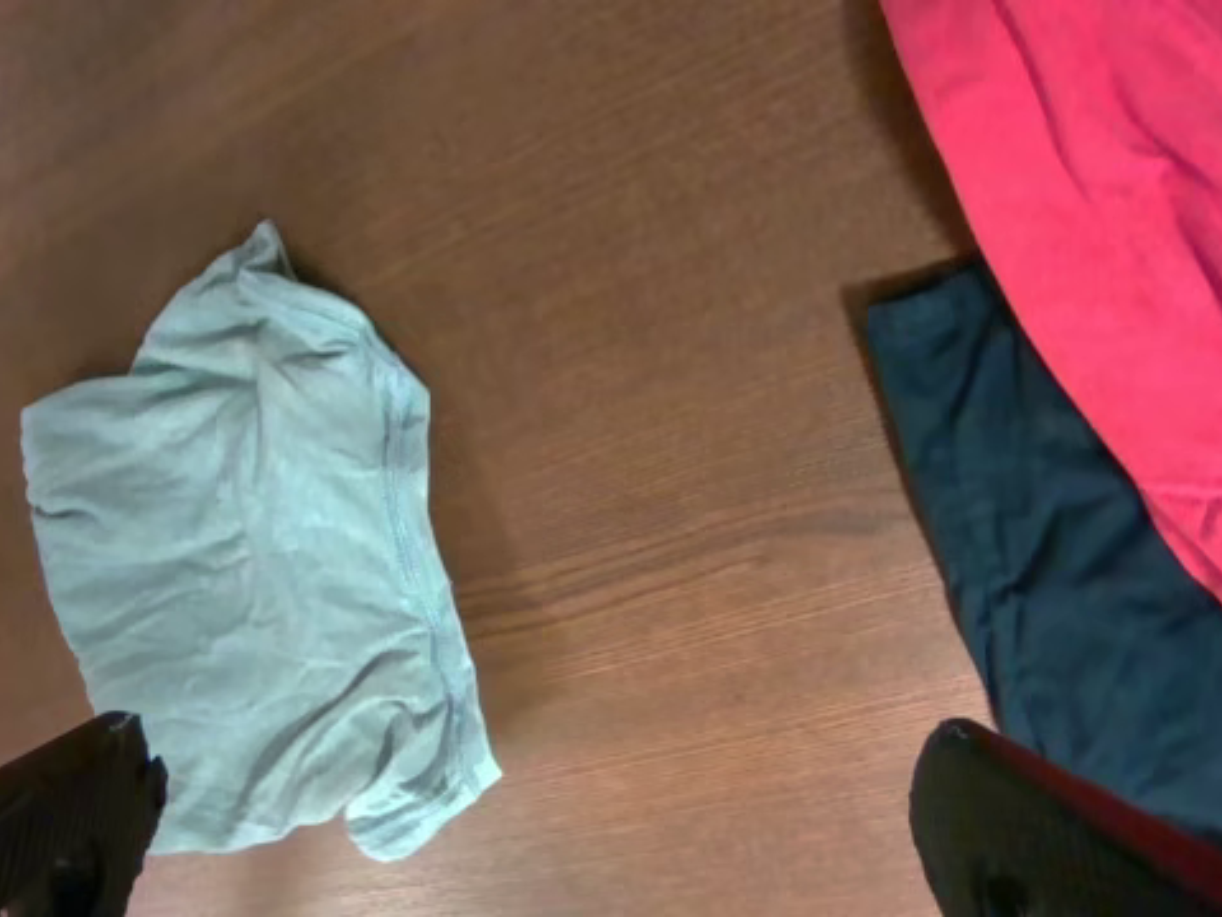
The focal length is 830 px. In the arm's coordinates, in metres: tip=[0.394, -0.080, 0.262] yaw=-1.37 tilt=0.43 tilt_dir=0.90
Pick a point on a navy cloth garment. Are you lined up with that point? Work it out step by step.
Navy cloth garment: pixel (1139, 691)
Going straight down, the gripper lands at: (718, 478)
Gap right in the image ≈ 0.153 m
Gap up in the image ≈ -0.070 m
Image right, in the arm's axes = (cos(yaw), sin(yaw)) = (cos(-1.37), sin(-1.37)) = (0.199, -0.980)
Image up, in the arm's axes = (-sin(yaw), cos(yaw)) = (0.980, 0.199)
Move = gap right * image right + gap up * image up = 0.153 * (0.199, -0.980) + (-0.070) * (0.980, 0.199) = (-0.038, -0.164) m
Target = tip + move = (0.394, -0.080) + (-0.038, -0.164) = (0.356, -0.244) m
Length of the move = sqrt((-0.038)^2 + (-0.164)^2) = 0.168 m
Lined up (within 0.02 m)? 0.168 >= 0.02, so no
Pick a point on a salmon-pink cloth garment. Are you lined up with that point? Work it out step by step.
Salmon-pink cloth garment: pixel (1144, 118)
Going straight down, the gripper lands at: (718, 478)
Gap right in the image ≈ 0.134 m
Gap up in the image ≈ 0.126 m
Image right, in the arm's axes = (cos(yaw), sin(yaw)) = (cos(-1.37), sin(-1.37)) = (0.199, -0.980)
Image up, in the arm's axes = (-sin(yaw), cos(yaw)) = (0.980, 0.199)
Move = gap right * image right + gap up * image up = 0.134 * (0.199, -0.980) + 0.126 * (0.980, 0.199) = (0.150, -0.106) m
Target = tip + move = (0.394, -0.080) + (0.150, -0.106) = (0.544, -0.186) m
Length of the move = sqrt(0.150^2 + (-0.106)^2) = 0.184 m
Lined up (within 0.02 m)? 0.184 >= 0.02, so no
